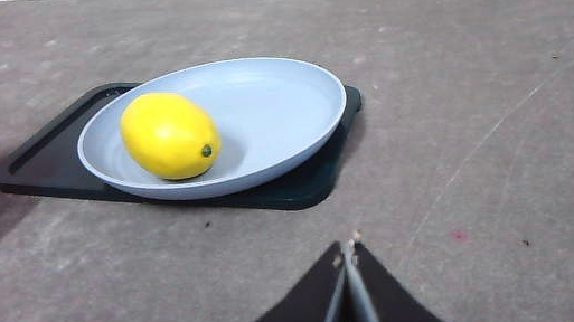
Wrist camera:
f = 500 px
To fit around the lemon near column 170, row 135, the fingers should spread 0.069 meters.
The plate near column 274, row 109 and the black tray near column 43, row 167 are 0.186 meters apart.
